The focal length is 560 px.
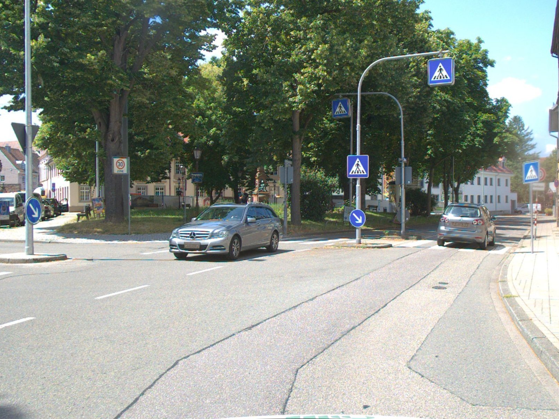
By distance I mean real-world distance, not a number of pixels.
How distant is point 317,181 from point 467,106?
65.3 ft

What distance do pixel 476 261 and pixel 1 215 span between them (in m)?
22.2

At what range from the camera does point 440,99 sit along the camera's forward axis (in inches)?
1694

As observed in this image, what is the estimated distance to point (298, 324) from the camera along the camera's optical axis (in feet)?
23.2

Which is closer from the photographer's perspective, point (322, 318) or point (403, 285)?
point (322, 318)

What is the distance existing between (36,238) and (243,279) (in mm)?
13586

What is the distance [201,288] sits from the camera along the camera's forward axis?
9858mm

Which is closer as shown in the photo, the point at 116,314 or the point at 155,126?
the point at 116,314

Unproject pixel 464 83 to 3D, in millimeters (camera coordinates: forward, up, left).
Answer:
(46194, 9945, -15360)

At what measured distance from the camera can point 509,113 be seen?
52.2 meters

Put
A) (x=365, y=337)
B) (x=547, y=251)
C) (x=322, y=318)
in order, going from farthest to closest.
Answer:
1. (x=547, y=251)
2. (x=322, y=318)
3. (x=365, y=337)

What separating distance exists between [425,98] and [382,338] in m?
32.9

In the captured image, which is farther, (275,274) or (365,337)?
(275,274)

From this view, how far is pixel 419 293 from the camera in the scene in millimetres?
9621

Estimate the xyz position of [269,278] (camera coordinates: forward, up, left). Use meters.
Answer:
(11.11, -1.30, 0.20)

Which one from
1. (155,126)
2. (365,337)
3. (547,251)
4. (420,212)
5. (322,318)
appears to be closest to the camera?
(365,337)

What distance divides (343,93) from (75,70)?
37.4 feet

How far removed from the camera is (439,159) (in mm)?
55248

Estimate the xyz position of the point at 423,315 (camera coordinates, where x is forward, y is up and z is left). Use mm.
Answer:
(7799, -1414, -2002)

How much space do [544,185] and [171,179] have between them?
2296 inches

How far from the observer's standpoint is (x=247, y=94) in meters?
29.8

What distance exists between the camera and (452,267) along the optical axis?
13.5m

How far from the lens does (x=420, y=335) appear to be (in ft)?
21.8
